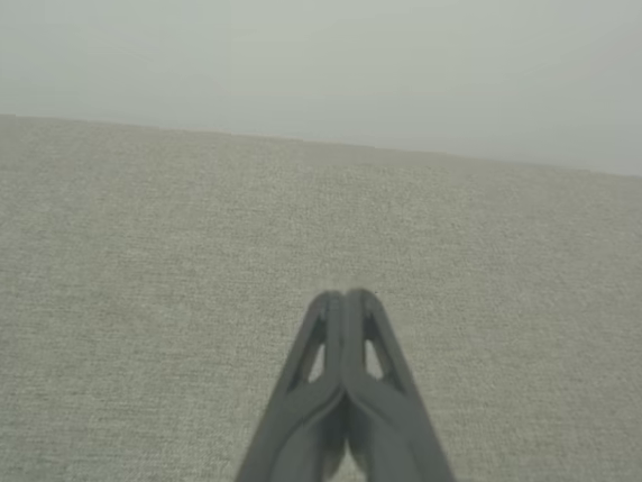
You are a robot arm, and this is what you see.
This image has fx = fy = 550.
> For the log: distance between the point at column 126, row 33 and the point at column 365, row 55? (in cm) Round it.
They're about 25 cm apart.
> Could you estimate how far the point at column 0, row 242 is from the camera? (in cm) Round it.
31 cm from the camera.
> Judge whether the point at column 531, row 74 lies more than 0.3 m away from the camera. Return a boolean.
true
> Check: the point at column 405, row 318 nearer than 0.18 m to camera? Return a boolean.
false
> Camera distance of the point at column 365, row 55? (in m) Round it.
The point at column 365, row 55 sits about 0.61 m away.
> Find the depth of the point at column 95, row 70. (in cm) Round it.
Looks like 63 cm.
